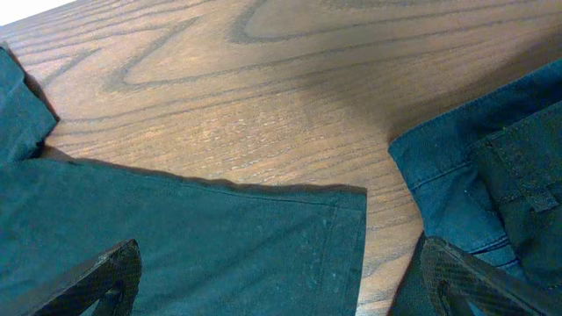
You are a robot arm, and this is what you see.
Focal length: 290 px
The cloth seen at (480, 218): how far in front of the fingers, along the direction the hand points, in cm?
Estimated 8.0 centimeters.
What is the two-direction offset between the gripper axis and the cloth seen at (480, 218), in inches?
In gripper coordinates, pointing the fingers straight at the cloth seen at (480, 218) calls for a shift of 5.2 inches to the right and 1.6 inches down.
